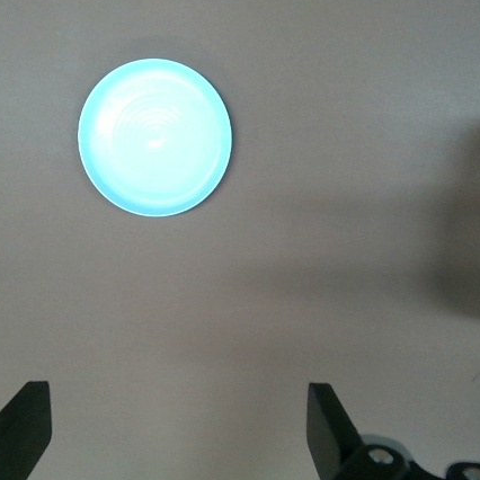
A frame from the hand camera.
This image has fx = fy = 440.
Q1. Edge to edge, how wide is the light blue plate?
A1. 18.7 centimeters

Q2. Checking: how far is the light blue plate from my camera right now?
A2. 53.9 centimeters

